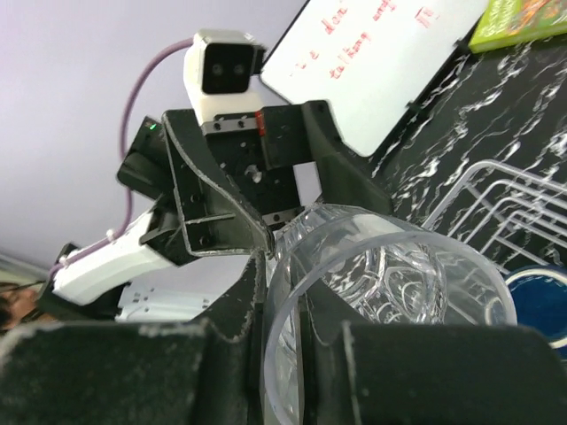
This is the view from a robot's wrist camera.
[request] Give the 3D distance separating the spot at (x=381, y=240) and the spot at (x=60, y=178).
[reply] ~30.0 inches
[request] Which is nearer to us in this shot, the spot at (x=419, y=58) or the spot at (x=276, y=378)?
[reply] The spot at (x=276, y=378)
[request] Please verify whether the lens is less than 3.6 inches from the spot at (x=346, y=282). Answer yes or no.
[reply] No
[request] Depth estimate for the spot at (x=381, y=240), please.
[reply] ~4.3 inches
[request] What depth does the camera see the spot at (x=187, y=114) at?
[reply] ~9.2 inches
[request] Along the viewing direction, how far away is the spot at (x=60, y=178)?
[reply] ~27.2 inches
